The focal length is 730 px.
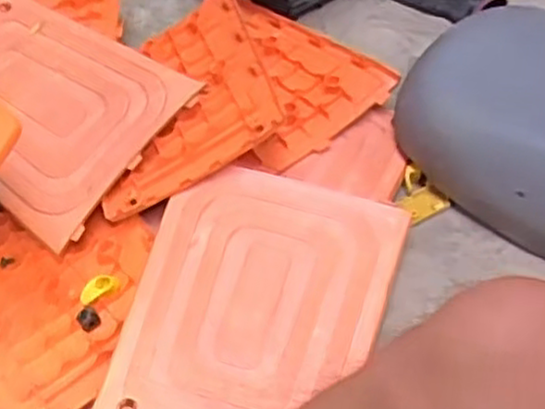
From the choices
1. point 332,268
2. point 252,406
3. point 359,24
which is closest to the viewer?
point 252,406

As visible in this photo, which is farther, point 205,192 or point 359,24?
point 359,24

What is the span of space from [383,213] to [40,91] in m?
0.448

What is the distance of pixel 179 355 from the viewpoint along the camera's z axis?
0.703m

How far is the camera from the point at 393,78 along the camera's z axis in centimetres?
94.1

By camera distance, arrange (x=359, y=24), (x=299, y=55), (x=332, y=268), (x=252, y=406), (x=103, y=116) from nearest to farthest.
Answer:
(x=252, y=406), (x=332, y=268), (x=103, y=116), (x=299, y=55), (x=359, y=24)

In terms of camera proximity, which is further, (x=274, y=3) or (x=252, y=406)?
(x=274, y=3)

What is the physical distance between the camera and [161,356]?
2.299ft

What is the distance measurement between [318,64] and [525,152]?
0.303 meters

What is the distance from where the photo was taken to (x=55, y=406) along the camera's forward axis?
2.348 feet

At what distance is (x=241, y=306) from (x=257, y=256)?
62 mm

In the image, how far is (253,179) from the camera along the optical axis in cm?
82.9

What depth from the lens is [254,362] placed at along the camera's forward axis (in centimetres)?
70.4

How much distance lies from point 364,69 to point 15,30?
45.6 centimetres

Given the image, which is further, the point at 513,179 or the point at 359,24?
the point at 359,24

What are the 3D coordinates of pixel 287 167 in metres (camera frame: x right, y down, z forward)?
(0.018, -0.044, 0.887)

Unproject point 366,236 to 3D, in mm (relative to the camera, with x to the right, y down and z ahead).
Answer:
(103, 35, 802)

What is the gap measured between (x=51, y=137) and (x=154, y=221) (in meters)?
0.165

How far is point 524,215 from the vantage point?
807 millimetres

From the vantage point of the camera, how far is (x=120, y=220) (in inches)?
32.29

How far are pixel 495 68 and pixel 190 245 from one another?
403 millimetres

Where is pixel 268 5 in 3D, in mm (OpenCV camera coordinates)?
(-6, -291, 1076)

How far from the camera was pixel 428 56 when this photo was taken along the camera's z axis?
902mm
